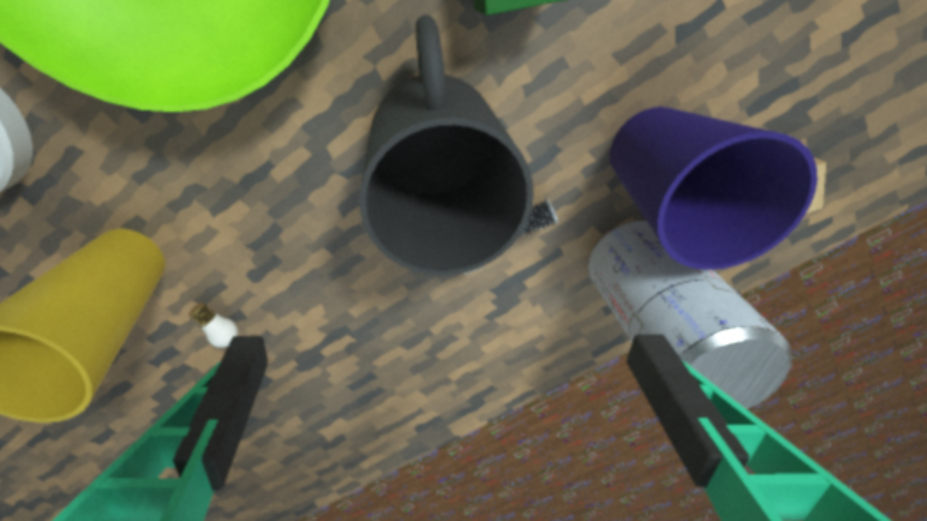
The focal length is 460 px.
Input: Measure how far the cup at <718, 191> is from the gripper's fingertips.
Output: It measures 24.4cm.
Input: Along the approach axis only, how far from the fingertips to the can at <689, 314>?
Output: 10.6cm from the fingertips.
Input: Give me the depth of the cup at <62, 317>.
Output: About 23.9cm.
